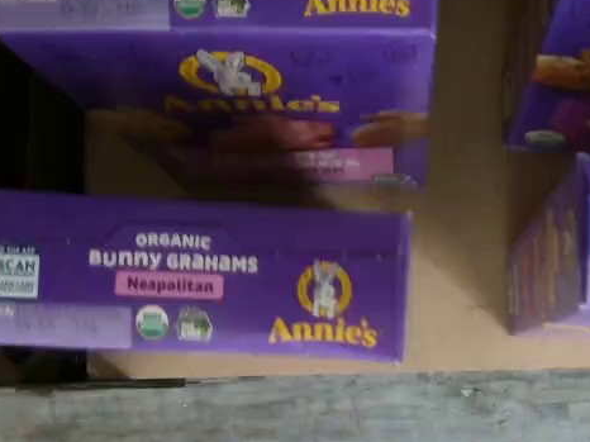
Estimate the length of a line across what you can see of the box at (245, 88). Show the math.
Real size ≈ 13.2 cm
Edges: (62, 88), (429, 88)
Apparent size = 429 - 62 = 367 px
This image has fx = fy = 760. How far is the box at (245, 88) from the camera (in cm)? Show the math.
Depth = focal length × real size / apparent size = 760 × 13.2 / 367 = 27.3 cm
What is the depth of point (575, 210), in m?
0.230
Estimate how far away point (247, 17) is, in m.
0.227
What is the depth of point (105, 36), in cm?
23.5
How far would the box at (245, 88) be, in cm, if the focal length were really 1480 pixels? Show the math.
Depth = focal length × real size / apparent size = 1480 × 13.2 / 367 = 53.2 cm
